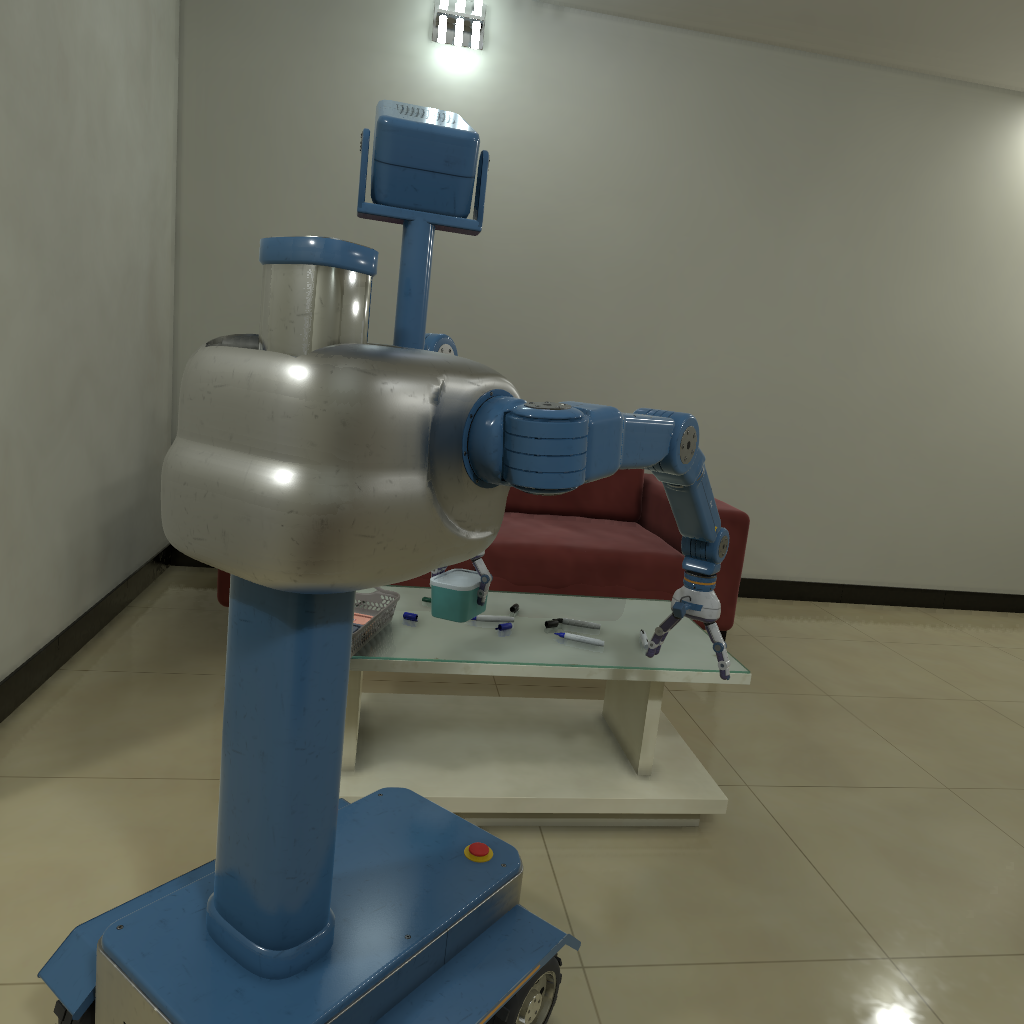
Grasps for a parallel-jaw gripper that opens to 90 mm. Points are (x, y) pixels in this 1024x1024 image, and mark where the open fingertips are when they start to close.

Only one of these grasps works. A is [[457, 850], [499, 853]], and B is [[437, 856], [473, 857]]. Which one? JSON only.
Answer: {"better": "A", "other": "finger_hits_object"}

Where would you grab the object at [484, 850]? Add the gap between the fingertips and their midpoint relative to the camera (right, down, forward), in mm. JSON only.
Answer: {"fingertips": [[460, 849], [495, 853]], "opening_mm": 57, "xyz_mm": [-55, 553, 1238]}

